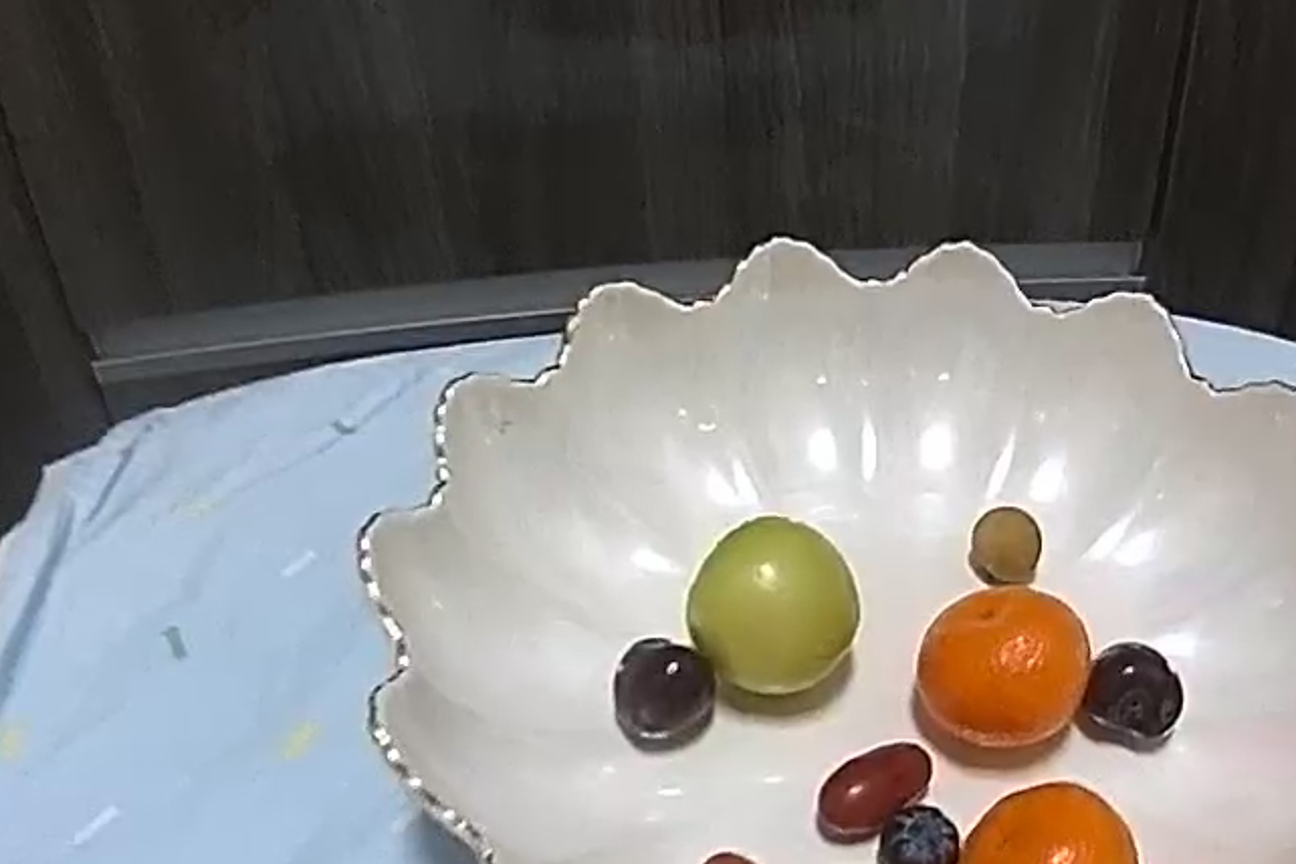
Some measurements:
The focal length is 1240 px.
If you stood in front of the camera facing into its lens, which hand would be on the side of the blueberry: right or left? Left.
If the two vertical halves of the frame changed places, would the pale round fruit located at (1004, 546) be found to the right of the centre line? No.
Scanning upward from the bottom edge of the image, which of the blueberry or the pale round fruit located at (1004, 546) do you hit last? The pale round fruit.
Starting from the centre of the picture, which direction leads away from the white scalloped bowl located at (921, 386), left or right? Left.
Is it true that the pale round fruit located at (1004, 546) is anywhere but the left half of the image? Yes.
